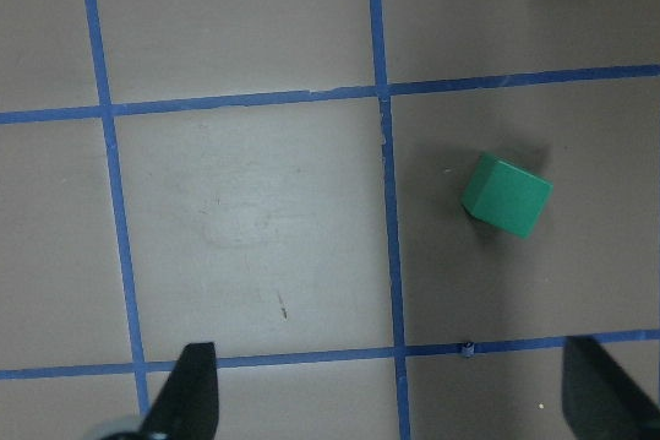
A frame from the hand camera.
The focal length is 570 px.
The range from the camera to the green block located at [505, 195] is 18 inches.
